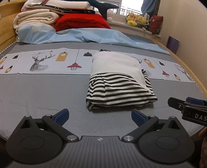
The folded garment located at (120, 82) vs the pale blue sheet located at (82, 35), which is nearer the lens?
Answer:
folded garment
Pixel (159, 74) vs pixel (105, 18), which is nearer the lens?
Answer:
pixel (159, 74)
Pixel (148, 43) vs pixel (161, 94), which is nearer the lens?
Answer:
pixel (161, 94)
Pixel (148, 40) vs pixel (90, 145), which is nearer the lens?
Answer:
pixel (90, 145)
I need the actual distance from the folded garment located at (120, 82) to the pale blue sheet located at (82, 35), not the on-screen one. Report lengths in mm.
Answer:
670
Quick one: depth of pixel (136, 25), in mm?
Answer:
1235
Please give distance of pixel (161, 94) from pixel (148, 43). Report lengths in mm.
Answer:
864
